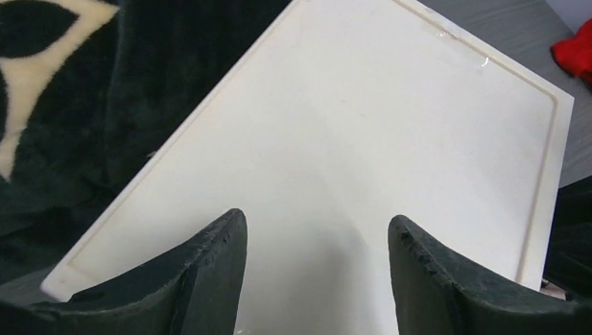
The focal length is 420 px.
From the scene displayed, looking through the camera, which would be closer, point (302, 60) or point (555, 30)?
point (302, 60)

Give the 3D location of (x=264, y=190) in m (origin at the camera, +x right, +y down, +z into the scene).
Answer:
(-0.013, 0.009, 0.171)

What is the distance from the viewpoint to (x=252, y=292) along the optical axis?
0.497 ft

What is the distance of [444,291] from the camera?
0.079 meters

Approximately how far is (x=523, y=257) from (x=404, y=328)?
98mm

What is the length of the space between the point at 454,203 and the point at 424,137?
36 mm

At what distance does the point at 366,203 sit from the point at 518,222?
7.7cm

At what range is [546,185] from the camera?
0.204 m

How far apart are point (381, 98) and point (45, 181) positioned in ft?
0.759

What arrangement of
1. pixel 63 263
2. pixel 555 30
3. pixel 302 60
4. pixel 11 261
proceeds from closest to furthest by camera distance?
pixel 63 263, pixel 302 60, pixel 11 261, pixel 555 30

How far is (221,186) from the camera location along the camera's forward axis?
0.167 m

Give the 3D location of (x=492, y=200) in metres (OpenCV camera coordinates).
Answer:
(0.095, 0.016, 0.194)

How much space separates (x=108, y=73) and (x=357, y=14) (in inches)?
6.25

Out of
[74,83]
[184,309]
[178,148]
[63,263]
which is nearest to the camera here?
[184,309]

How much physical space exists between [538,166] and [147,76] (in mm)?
244

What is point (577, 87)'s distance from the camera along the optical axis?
63.1cm

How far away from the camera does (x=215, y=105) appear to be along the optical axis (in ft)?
0.605

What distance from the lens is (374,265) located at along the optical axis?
0.547ft

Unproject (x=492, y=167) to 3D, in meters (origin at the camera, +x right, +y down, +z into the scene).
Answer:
(0.099, 0.000, 0.203)

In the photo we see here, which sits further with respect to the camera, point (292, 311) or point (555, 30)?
point (555, 30)

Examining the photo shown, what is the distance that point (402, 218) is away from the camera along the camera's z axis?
0.135 meters

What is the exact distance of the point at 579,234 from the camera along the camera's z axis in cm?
20.6

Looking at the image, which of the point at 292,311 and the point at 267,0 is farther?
the point at 267,0
